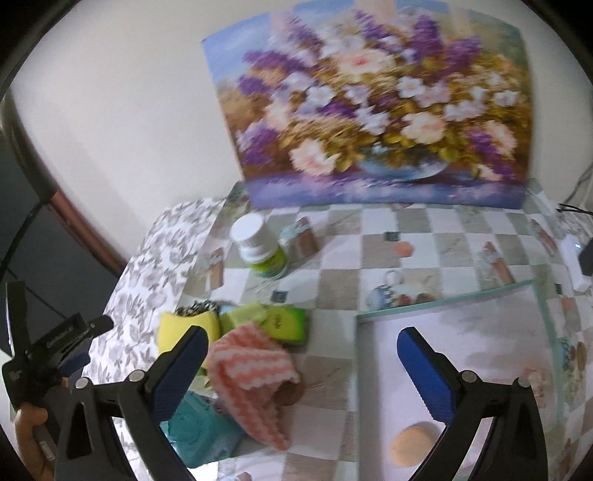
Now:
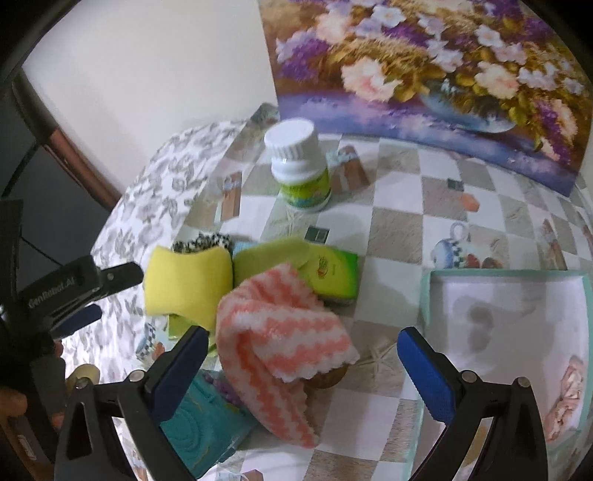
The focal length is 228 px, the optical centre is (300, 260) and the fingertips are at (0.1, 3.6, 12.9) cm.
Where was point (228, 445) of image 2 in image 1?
[220, 445]
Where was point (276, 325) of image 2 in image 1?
[242, 358]
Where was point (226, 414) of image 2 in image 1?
[218, 419]
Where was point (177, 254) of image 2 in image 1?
[180, 317]
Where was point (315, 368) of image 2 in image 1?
[263, 382]
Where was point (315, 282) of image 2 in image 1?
[273, 331]
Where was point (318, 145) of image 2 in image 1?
[269, 232]
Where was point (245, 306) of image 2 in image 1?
[223, 348]
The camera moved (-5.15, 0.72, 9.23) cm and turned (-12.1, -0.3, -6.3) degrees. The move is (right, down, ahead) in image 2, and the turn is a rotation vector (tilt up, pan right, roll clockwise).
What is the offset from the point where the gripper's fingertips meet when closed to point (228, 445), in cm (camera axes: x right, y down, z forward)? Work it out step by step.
Same point in image 1: (220, 445)
Lens distortion: too large to triangulate
Depth by eye ≈ 11.5 cm
Right of the camera ≈ -5.0 cm
Down from the camera ≈ 13.0 cm
From the fingertips = (right, down, depth) - fingertips = (-5.0, 13.0, 11.5) - (0.1, 3.6, 12.9) = (-5.1, 9.4, -1.4) cm
If I closed now, would that point be between the fingertips? no
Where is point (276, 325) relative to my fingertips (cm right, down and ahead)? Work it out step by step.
Same point in image 1: (242, 358)
Lens distortion: too large to triangulate
Depth by eye ≈ 11.9 cm
Right of the camera = (x - centre x) × depth / focal length = (276 - 300) × 11.9 / 228 = -1.3 cm
Down from the camera = (y - centre y) × depth / focal length = (325 - 260) × 11.9 / 228 = 3.4 cm
From the fingertips = (right, down, depth) - fingertips = (-1.3, 3.4, 11.9) - (0.1, 3.6, 12.9) = (-1.4, -0.2, -1.0) cm
If I closed now, would that point be between the fingertips? yes
